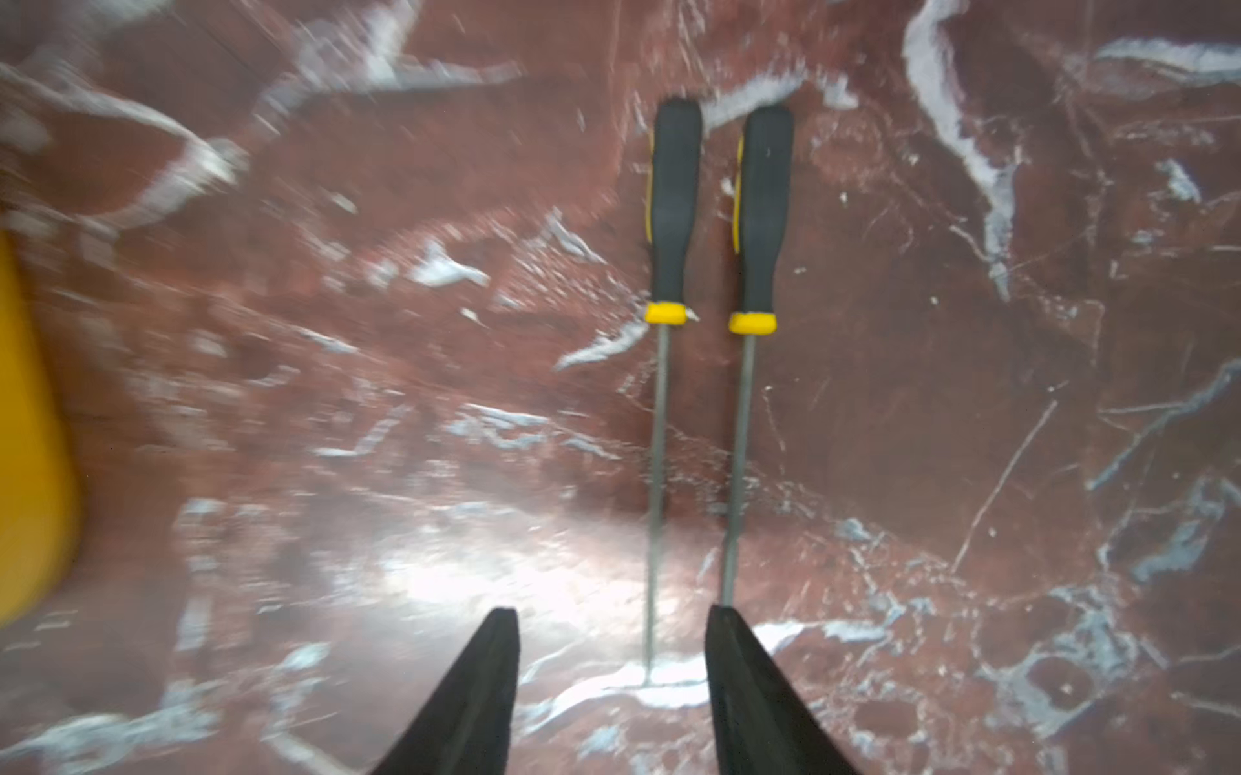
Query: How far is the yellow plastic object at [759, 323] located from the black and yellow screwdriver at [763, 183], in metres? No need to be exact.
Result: ~0.04 meters
